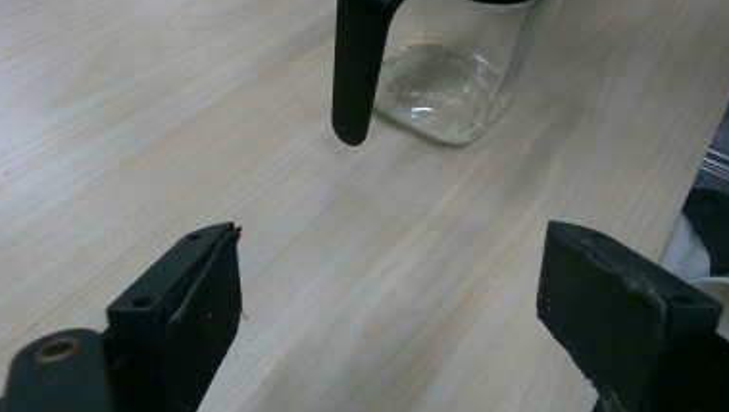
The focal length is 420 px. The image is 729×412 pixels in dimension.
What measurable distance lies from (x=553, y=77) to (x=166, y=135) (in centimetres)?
19.3

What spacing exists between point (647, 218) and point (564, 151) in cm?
4.3

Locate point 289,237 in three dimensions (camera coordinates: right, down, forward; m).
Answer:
(-0.028, 0.012, 0.155)

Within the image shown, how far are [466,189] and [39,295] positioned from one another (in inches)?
6.28

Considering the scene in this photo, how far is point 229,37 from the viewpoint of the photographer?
8.96 inches

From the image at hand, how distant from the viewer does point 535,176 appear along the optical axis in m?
0.18

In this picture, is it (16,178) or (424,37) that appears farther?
(424,37)

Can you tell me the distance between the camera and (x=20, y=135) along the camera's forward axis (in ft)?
0.58

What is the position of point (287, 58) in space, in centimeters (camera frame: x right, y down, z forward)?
(-4.0, -7.7, 21.9)

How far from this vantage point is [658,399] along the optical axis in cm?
6.4

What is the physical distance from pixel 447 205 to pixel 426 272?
3.2cm

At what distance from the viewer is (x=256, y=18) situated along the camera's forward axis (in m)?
0.24

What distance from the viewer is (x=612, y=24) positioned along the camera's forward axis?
0.26 meters

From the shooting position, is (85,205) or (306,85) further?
(306,85)

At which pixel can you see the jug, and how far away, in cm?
[445,89], 21.0 cm

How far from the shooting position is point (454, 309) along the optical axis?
142 millimetres

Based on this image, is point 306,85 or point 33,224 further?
point 306,85

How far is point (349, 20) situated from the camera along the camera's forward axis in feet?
0.42
